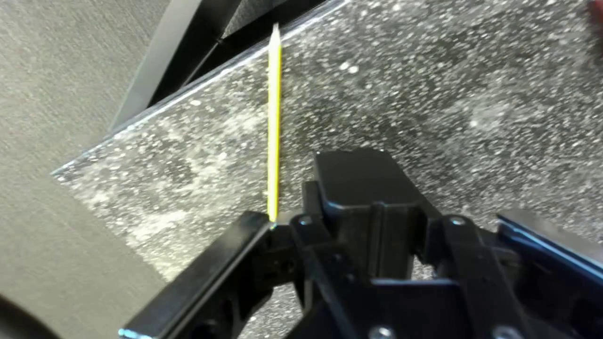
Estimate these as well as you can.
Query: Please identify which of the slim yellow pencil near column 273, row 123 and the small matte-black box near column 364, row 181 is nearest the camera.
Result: Closer: the small matte-black box
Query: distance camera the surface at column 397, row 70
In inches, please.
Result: The camera is 10.1 inches from the surface at column 397, row 70.
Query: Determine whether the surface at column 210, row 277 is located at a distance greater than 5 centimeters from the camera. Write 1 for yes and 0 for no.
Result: 1
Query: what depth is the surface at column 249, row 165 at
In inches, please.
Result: It's about 11.3 inches away.
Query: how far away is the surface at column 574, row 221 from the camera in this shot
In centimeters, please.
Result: Roughly 33.6 centimeters from the viewpoint.
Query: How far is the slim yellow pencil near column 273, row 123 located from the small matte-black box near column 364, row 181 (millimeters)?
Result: It's about 133 millimeters.
